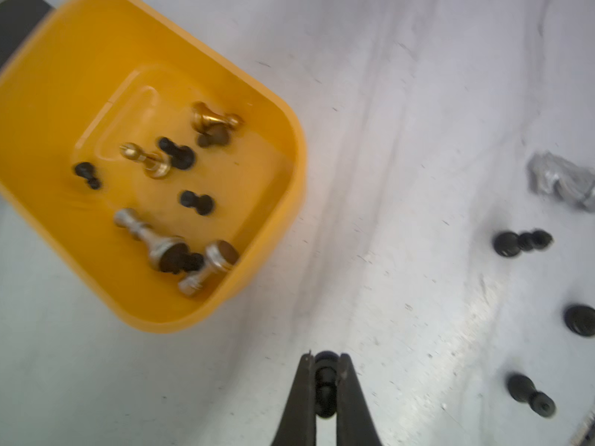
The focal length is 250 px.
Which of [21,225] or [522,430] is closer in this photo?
[522,430]

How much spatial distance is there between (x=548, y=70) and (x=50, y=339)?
47.2cm

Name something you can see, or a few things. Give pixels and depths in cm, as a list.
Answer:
- black pawn [325,386]: 8.0 cm

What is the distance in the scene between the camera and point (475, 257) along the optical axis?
18.0 centimetres

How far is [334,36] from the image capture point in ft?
0.741

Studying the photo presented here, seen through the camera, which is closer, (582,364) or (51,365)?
(582,364)

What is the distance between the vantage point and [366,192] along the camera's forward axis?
20.2 centimetres

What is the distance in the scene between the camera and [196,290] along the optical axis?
0.203 m

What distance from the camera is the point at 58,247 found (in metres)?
0.174

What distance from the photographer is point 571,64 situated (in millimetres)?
183

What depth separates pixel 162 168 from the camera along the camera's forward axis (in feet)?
0.763

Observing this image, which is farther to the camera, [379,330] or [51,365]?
[51,365]

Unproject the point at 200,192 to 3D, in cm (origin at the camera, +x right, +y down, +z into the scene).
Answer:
(-8.3, -2.5, 22.6)

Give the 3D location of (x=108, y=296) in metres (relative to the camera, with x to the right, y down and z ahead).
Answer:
(-0.112, 0.041, 0.161)

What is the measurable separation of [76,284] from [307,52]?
0.932 feet

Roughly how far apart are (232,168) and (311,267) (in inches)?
4.11

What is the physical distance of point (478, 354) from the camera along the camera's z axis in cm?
17.1

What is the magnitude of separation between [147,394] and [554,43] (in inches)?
16.89
